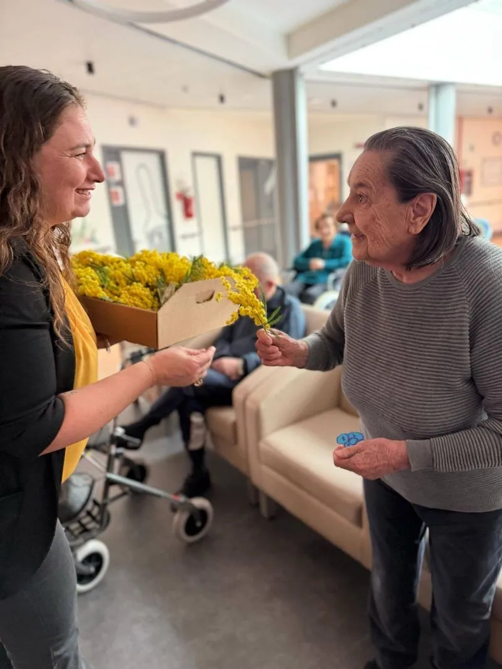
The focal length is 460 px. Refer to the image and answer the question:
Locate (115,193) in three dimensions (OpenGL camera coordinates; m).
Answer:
(-1.48, 1.54, -5.06)

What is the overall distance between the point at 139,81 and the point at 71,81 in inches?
22.7

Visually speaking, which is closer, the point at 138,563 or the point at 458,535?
the point at 458,535

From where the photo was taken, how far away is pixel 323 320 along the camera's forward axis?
243 centimetres

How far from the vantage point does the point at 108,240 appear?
5020 mm

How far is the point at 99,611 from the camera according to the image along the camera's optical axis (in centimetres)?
177

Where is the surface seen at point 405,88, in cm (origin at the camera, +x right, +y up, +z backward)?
(142, 227, -428)

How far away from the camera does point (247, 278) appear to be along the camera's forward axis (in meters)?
1.29

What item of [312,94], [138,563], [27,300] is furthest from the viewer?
[312,94]

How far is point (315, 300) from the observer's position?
3.73m

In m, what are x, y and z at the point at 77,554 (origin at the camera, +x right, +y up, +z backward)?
(-0.67, -0.85, -1.80)

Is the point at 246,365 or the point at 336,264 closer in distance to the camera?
the point at 246,365

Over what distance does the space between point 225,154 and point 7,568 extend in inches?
265

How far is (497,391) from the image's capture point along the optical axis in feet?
2.87

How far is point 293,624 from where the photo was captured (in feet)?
5.43

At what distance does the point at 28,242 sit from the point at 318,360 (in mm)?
756

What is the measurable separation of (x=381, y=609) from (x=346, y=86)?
4.37m

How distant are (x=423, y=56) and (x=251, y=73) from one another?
1317 mm

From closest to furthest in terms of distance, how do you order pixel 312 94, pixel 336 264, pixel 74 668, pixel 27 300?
1. pixel 27 300
2. pixel 74 668
3. pixel 336 264
4. pixel 312 94

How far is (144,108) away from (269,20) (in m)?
2.81

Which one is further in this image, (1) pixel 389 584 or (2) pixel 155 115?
(2) pixel 155 115

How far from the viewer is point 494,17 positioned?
246 cm

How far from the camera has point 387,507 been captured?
1.18 meters
